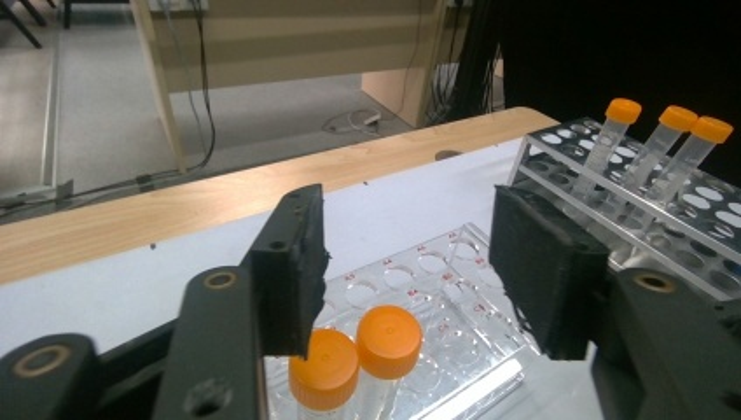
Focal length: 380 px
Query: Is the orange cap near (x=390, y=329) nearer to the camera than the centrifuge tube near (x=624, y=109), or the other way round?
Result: The orange cap sits closer.
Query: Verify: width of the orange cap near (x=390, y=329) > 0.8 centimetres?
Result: yes
